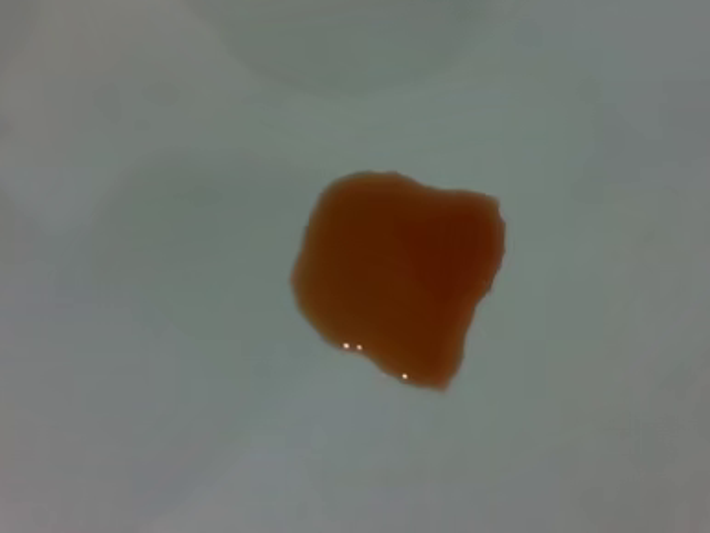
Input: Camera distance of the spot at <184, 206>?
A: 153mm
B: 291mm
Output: B: 291mm
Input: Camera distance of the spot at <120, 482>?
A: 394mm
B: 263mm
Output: B: 263mm
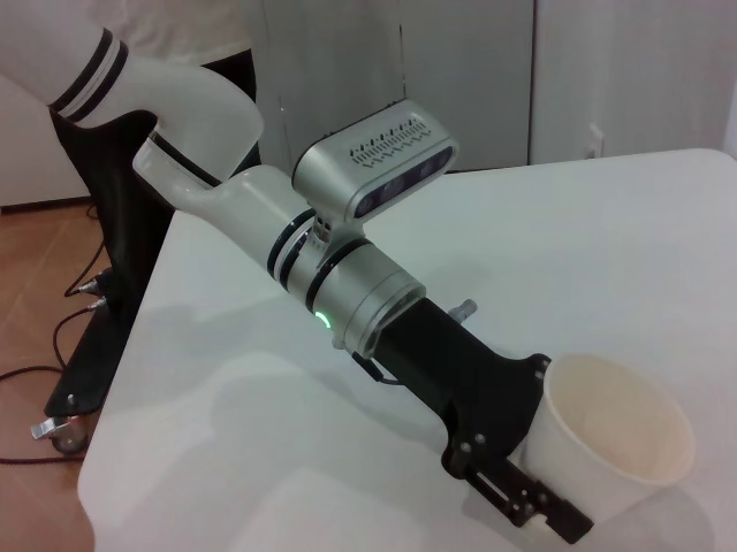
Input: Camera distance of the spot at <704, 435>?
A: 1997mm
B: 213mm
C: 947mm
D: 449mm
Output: D: 449mm
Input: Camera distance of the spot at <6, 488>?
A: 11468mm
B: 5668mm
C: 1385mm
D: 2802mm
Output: C: 1385mm
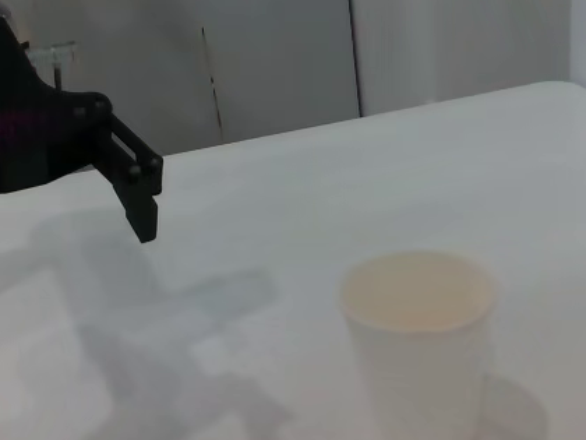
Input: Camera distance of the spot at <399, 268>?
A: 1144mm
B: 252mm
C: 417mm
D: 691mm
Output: C: 417mm
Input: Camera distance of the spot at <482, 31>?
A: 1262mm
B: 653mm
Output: A: 1262mm
